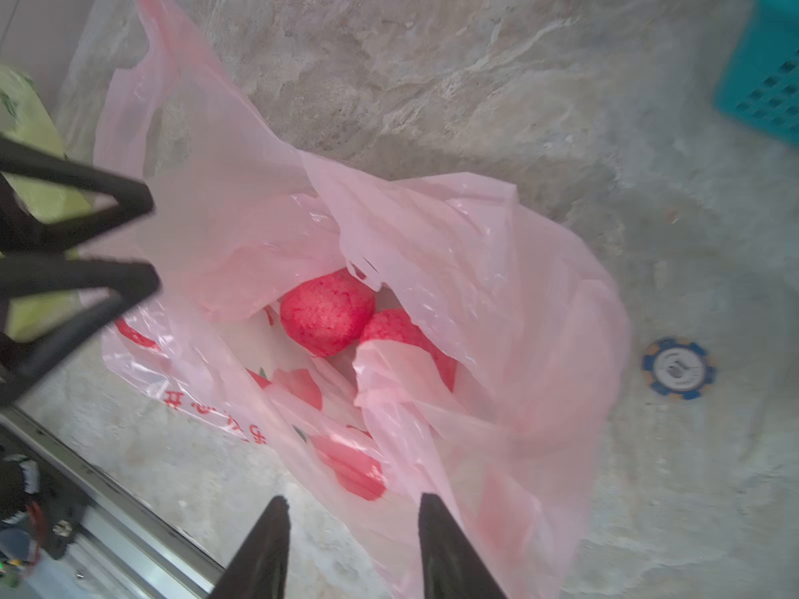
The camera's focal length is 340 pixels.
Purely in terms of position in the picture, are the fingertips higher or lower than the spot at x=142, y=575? Higher.
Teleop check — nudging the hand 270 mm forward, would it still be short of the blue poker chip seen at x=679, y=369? No.
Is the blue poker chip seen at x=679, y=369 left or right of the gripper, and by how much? Right: 22.9 cm.
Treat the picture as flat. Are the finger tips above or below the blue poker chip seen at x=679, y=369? Below.
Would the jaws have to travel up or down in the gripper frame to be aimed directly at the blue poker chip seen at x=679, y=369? Down.
